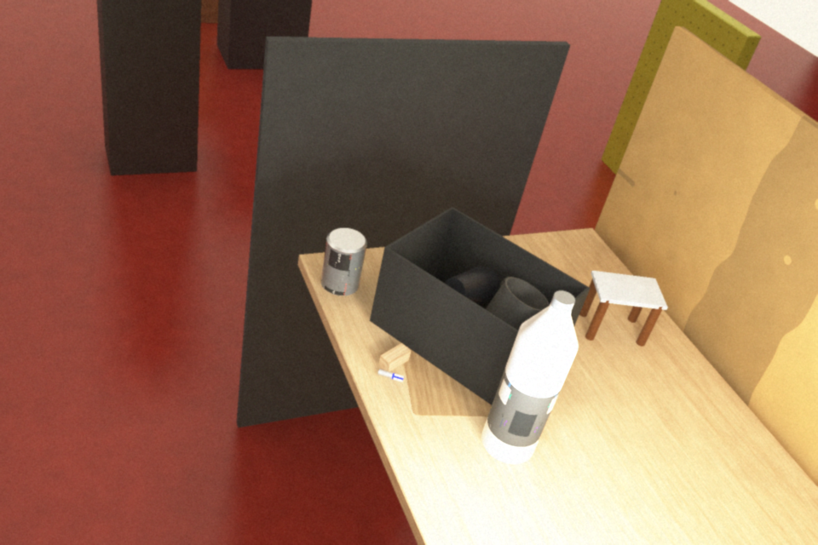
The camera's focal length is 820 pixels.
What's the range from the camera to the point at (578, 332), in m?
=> 1.58 m
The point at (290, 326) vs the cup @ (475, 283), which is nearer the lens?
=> The cup @ (475, 283)
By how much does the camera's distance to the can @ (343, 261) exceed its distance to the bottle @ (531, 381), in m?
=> 0.29 m
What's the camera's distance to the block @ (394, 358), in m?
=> 1.39 m
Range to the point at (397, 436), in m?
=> 1.29 m
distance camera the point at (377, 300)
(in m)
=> 1.45 m
